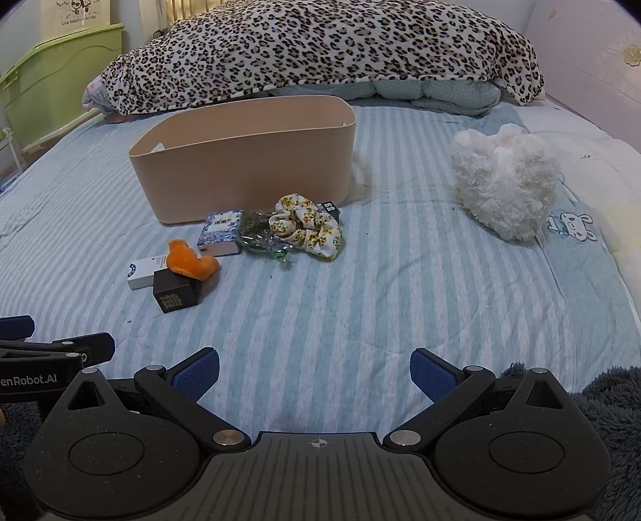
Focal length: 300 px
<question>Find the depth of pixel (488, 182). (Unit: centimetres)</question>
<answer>The camera is 31.6 centimetres from pixel (488, 182).</answer>
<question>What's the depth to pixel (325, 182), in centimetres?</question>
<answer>That's 35.3 centimetres.</answer>
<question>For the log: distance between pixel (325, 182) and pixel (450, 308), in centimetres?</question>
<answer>20.7 centimetres or so.</answer>
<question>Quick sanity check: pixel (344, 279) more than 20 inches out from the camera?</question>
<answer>No.</answer>
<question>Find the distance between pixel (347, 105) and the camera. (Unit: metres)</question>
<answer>Depth: 0.379 metres.</answer>
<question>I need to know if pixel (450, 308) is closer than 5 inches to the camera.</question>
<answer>No.</answer>
